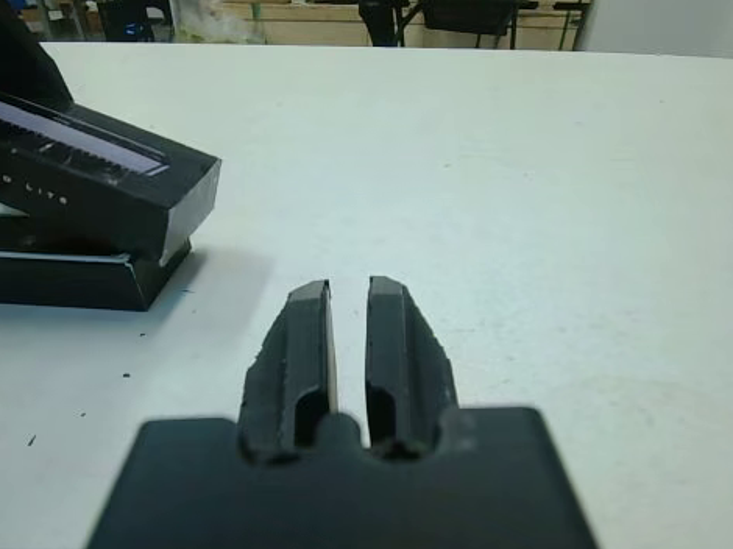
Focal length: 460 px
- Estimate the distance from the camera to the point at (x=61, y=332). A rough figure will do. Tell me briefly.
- 164 mm.
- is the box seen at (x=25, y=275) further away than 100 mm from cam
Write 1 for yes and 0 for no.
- 1
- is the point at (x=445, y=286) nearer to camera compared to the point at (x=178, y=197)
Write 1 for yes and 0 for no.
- 0
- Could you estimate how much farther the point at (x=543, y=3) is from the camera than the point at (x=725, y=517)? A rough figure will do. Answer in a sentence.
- It's 2211 mm farther away.
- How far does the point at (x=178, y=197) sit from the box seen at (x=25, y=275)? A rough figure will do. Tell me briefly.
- Looks like 66 mm.
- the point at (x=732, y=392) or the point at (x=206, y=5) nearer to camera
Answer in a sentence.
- The closer one is the point at (x=732, y=392).
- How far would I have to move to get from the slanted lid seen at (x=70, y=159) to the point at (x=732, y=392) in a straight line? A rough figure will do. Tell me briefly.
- Around 235 mm, point to point.
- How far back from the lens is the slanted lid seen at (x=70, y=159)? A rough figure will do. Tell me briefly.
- About 162 mm from the camera.
